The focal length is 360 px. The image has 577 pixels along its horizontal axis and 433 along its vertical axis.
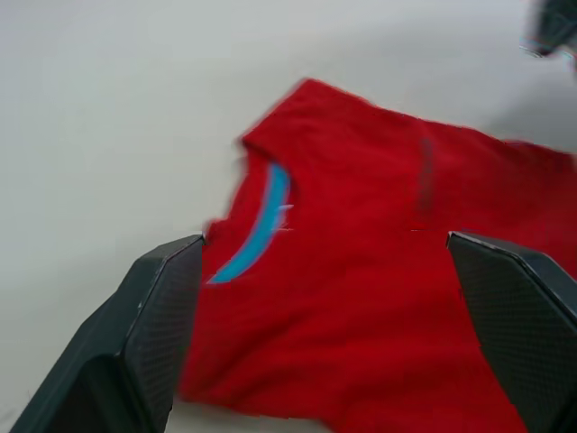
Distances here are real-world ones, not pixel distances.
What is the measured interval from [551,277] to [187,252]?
0.251 ft

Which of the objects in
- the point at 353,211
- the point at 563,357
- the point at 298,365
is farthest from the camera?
the point at 353,211

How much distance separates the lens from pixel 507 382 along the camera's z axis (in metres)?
0.075

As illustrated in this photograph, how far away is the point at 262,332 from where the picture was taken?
0.158 meters

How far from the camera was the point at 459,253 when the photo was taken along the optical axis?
95mm

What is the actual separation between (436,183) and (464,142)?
0.170ft

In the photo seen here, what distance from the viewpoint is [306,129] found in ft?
0.861

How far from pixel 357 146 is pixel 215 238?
12.0 cm

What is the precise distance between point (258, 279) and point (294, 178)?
0.256 ft

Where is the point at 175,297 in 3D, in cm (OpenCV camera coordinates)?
(-2.4, 1.7, 7.5)

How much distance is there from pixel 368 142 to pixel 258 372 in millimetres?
173

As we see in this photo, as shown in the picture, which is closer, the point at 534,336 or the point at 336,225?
the point at 534,336

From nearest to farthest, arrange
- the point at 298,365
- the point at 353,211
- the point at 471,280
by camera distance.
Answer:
the point at 471,280 < the point at 298,365 < the point at 353,211

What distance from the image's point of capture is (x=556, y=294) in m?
0.062

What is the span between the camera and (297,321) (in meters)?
0.163

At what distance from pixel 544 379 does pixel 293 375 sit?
101 millimetres

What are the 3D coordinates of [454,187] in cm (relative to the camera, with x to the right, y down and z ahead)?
(10.7, -1.8, 22.8)

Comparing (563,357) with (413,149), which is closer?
(563,357)

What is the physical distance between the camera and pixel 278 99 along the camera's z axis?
28.9 cm

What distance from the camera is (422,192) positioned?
0.223 metres

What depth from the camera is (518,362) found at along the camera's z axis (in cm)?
7.1

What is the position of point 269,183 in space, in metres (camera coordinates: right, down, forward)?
(-0.013, -0.021, 0.230)

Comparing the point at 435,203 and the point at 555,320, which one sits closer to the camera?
the point at 555,320
